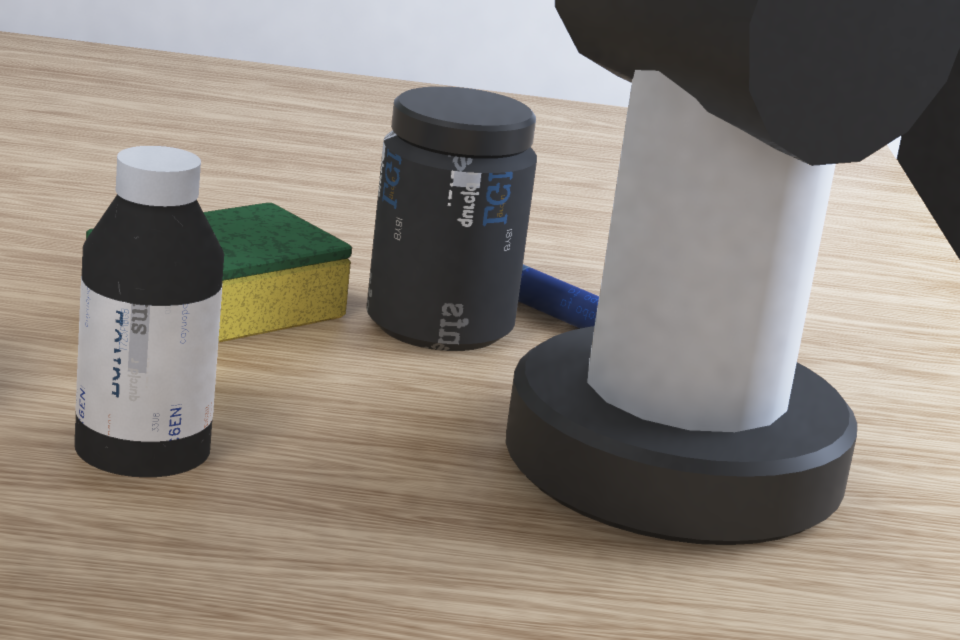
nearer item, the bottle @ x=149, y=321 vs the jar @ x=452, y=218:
The bottle.
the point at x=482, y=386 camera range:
81.8 centimeters.
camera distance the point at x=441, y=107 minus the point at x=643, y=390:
11.2 centimeters.
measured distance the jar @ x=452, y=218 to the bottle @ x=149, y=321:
18.2 centimeters.
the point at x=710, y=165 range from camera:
68.0 centimeters.
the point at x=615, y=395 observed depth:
72.8 centimeters.
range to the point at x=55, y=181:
100.1 centimeters.
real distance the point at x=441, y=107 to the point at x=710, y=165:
18.3 centimeters.
